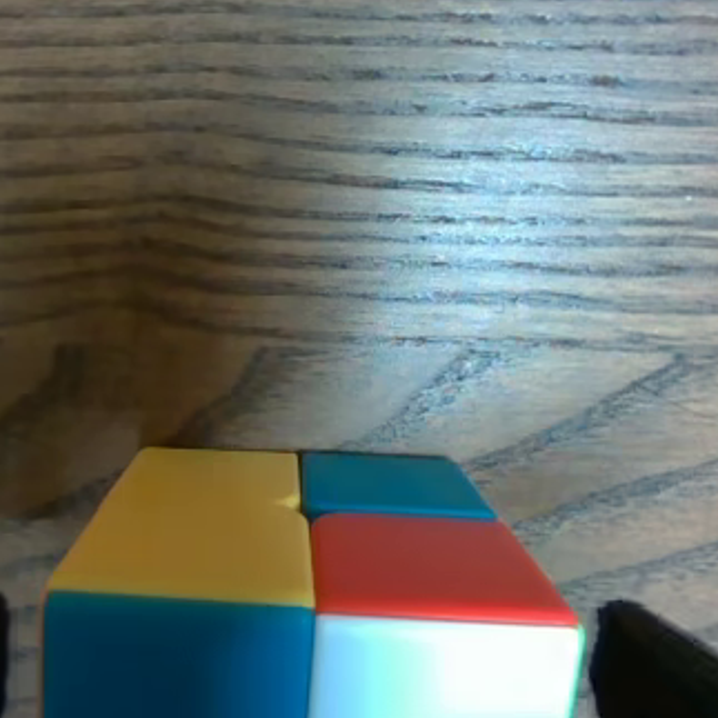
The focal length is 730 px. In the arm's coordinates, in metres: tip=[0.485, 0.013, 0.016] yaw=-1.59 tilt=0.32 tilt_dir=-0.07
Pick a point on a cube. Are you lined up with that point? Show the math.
Cube: pixel (256, 521)
Where the gripper would land: (297, 625)
Gap right in the image ≈ -0.005 m
Gap up in the image ≈ 0.018 m
Image right, in the arm's axes = (cos(yaw), sin(yaw)) = (cos(-1.59), sin(-1.59)) = (-0.019, -1.000)
Image up, in the arm's axes = (-sin(yaw), cos(yaw)) = (1.000, -0.019)
Move = gap right × image right + gap up × image up = -0.005 × (-0.019, -1.000) + 0.018 × (1.000, -0.019) = (0.018, 0.005) m
Goal = tip + move = (0.485, 0.013) + (0.018, 0.005) = (0.503, 0.018) m
Distance to move = √(0.018² + 0.005²) = 0.019 m
Lined up (within 0.02 m)? 0.019 < 0.02, so yes
